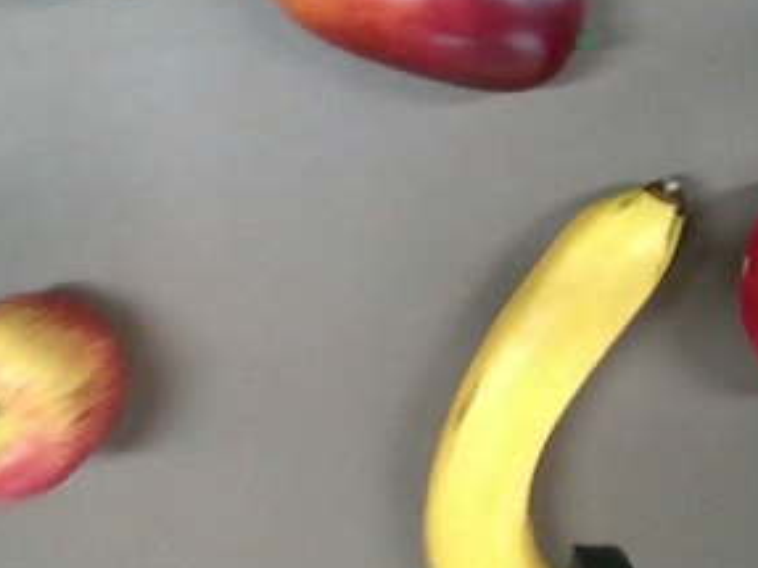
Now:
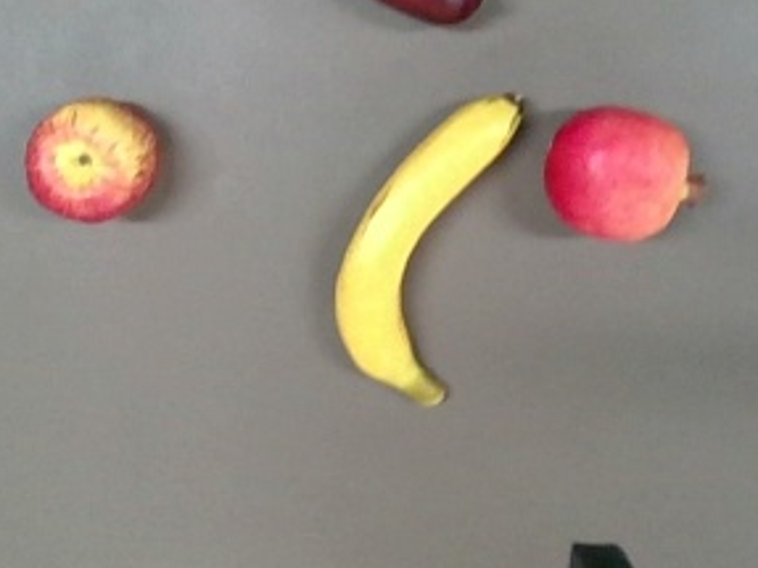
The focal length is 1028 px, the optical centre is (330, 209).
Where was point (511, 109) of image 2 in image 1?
[663, 210]
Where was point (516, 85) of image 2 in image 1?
[664, 163]
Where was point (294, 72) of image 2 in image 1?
[299, 198]
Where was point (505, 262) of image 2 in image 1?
[696, 445]
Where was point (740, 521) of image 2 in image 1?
out of view
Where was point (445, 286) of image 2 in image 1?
[601, 494]
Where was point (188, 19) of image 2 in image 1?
[125, 146]
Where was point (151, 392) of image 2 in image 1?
out of view
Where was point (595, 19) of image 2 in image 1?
out of view
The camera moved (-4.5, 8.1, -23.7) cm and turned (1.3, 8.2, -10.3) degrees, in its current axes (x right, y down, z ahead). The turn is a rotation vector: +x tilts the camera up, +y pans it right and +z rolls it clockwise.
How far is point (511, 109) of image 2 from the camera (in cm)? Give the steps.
Match in image 1: (663, 210)
Lens distortion: small
Corrected for the turn = (663, 210) rotated by (-1.3, -8.2, 10.3) degrees = (500, 277)
Disparity in y = 277 − 109 = 168 px
Pixels from centre = 277 − 209 = 68 px
Depth = (focal length × move down − pixels from centre × move ahead) / disparity = (1028 × 8.1 − 68 × (-23.7)) / 168 = (8326.8 − (-1611.6)) / 168 = 9938.4 / 168 = 59.2 cm
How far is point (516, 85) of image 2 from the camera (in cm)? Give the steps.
Match in image 1: (664, 163)
Lens distortion: small
Corrected for the turn = (664, 163) rotated by (-1.3, -8.2, 10.3) degrees = (509, 233)
Disparity in y = 233 − 85 = 148 px
Pixels from centre = 233 − 209 = 24 px
Depth = (focal length × move down − pixels from centre × move ahead) / disparity = (1028 × 8.1 − 24 × (-23.7)) / 148 = (8326.8 − (-568.8)) / 148 = 8895.6 / 148 = 60.1 cm
